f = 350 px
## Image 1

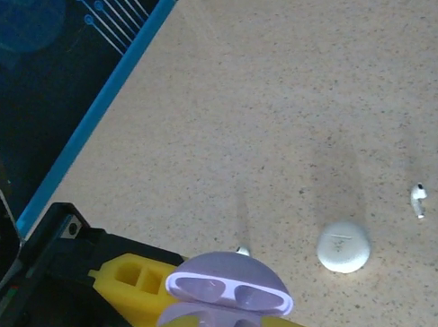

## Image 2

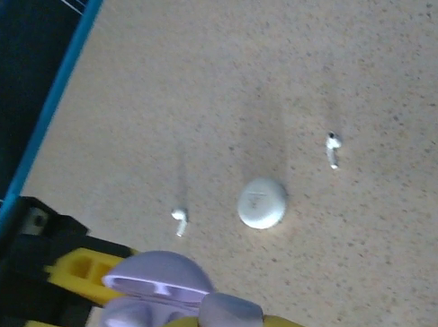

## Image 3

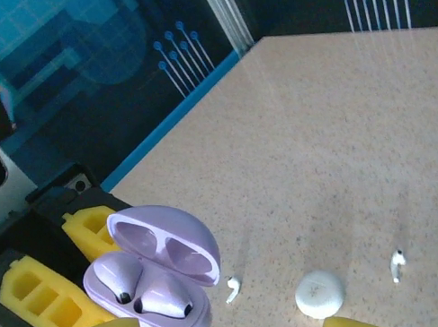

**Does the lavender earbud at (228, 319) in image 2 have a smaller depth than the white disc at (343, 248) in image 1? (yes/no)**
yes

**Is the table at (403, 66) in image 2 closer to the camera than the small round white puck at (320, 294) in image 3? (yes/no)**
yes

